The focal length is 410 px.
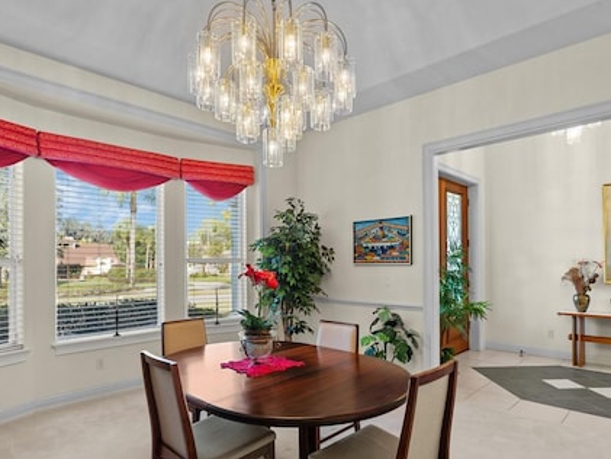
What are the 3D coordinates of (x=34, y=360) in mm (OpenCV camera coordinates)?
(-2383, 1164, 3563)

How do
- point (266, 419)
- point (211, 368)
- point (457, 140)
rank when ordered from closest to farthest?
point (266, 419) < point (211, 368) < point (457, 140)

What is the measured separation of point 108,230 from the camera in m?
4.18

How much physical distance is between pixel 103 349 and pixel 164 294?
2.60 feet

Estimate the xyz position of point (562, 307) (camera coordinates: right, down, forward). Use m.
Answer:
(3.45, 1.05, 5.30)

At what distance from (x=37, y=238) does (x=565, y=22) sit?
4.57m

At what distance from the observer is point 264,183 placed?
16.5 feet

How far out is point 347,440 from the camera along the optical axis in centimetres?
186

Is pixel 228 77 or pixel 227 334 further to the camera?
pixel 227 334

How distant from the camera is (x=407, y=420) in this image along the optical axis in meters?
1.47

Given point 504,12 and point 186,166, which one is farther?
point 186,166

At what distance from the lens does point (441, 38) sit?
3388mm

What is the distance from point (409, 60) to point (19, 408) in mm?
4484

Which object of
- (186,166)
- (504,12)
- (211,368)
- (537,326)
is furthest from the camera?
(537,326)

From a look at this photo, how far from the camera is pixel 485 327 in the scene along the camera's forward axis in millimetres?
5931

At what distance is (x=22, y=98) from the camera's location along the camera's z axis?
358 centimetres

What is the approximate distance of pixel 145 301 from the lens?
435 cm

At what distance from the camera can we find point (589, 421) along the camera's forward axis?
315 centimetres

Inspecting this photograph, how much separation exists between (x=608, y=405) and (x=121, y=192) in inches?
200

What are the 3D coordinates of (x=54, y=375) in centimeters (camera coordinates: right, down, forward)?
(-228, 133, 366)

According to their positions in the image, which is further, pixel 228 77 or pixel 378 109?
pixel 378 109

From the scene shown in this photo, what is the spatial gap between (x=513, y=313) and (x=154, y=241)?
4.93 metres

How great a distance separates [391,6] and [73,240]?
138 inches
